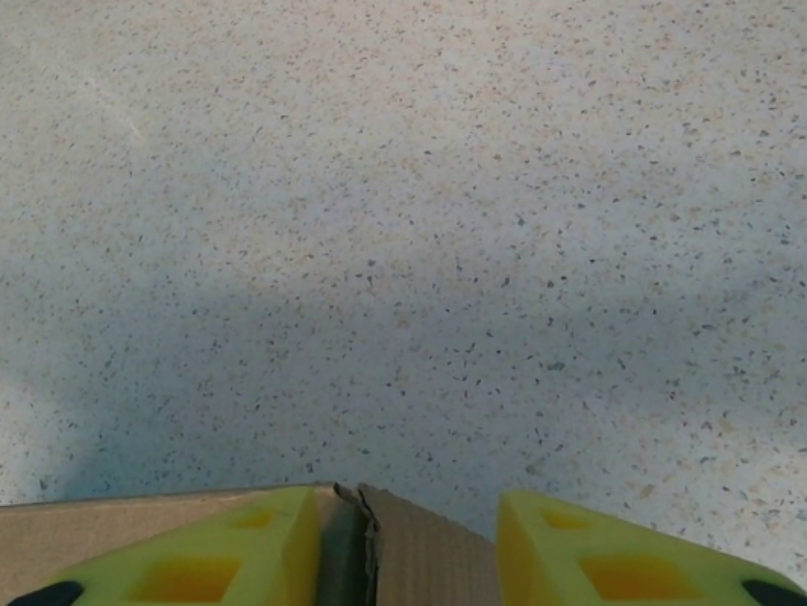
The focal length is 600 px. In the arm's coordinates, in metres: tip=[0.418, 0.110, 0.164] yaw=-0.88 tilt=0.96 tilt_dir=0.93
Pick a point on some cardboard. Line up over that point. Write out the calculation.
Cardboard: pixel (407, 588)
Going straight down, the gripper lands at: (427, 526)
Gap right in the image ≈ -0.004 m
Gap up in the image ≈ -0.010 m
Image right, in the arm's axes = (cos(yaw), sin(yaw)) = (cos(-0.88), sin(-0.88)) = (0.637, -0.771)
Image up, in the arm's axes = (-sin(yaw), cos(yaw)) = (0.771, 0.637)
Move = gap right * image right + gap up * image up = -0.004 * (0.637, -0.771) + (-0.010) * (0.771, 0.637) = (-0.010, -0.003) m
New position = tip + move = (0.418, 0.110) + (-0.010, -0.003) = (0.408, 0.107) m
Length of the move = sqrt((-0.010)^2 + (-0.003)^2) = 0.010 m
Already lined up (within 0.02 m)? 0.010 < 0.02, so yes
